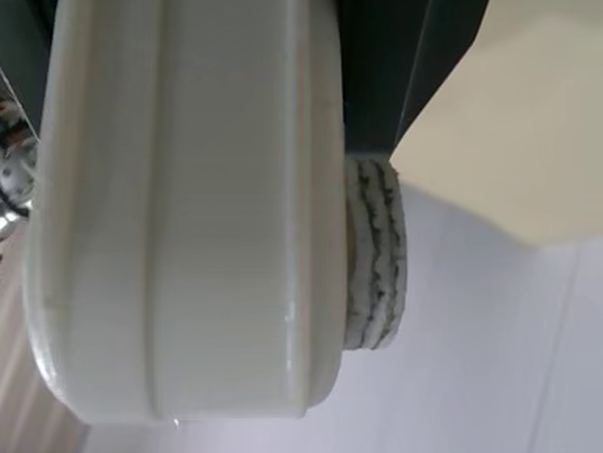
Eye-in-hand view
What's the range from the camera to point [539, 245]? 85.1 centimeters
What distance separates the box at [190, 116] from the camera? 5.9 centimeters
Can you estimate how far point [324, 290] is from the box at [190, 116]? 2.2 centimeters
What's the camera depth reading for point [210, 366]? 6.2 centimeters
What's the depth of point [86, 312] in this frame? 5.9 centimeters
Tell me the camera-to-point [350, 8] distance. 6.0 centimeters
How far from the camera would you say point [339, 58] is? 6.2 centimeters
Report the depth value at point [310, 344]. 6.3 centimeters
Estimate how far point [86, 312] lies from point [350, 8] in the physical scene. 3.9 centimeters
